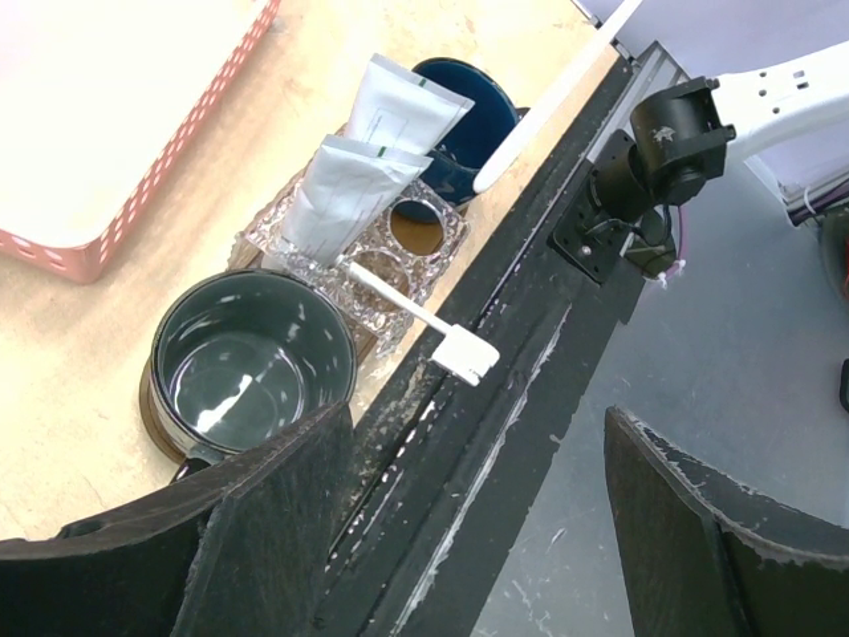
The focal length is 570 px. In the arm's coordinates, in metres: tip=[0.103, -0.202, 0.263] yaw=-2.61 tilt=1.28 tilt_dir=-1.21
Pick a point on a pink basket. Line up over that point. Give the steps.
Pink basket: pixel (73, 255)
Where the gripper would land: (279, 496)
Error right in the image ≈ -0.127 m
Error up in the image ≈ 0.104 m
Image right, in the arm's axes = (cos(yaw), sin(yaw)) = (cos(-2.61), sin(-2.61)) = (-0.862, -0.507)
Image up, in the arm's axes = (-sin(yaw), cos(yaw)) = (0.507, -0.862)
Move = error right · image right + error up · image up = -0.127 · (-0.862, -0.507) + 0.104 · (0.507, -0.862) = (0.162, -0.025) m
Goal = tip + move = (0.103, -0.202) + (0.162, -0.025) = (0.265, -0.227) m
Length of the move = √(0.162² + (-0.025)²) = 0.164 m
Lined up already (within 0.02 m)? 0.164 ≥ 0.02, so no
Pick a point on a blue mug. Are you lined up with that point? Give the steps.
Blue mug: pixel (467, 80)
Where the gripper would land: (279, 496)
Error right in the image ≈ 0.066 m
Error up in the image ≈ 0.278 m
Image right, in the arm's axes = (cos(yaw), sin(yaw)) = (cos(-2.61), sin(-2.61)) = (-0.862, -0.507)
Image up, in the arm's axes = (-sin(yaw), cos(yaw)) = (0.507, -0.862)
Move = error right · image right + error up · image up = 0.066 · (-0.862, -0.507) + 0.278 · (0.507, -0.862) = (0.084, -0.273) m
Goal = tip + move = (0.103, -0.202) + (0.084, -0.273) = (0.187, -0.475) m
Length of the move = √(0.084² + (-0.273)²) = 0.286 m
Lined up (within 0.02 m)? 0.286 ≥ 0.02, so no
